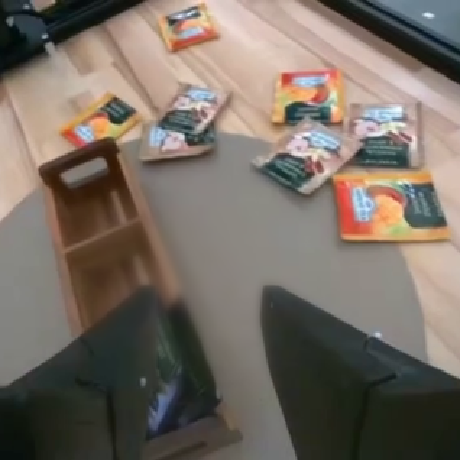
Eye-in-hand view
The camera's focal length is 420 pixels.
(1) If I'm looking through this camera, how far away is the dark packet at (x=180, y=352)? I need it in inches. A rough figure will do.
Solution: 9
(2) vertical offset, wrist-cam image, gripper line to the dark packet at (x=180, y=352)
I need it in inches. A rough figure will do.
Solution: down 3
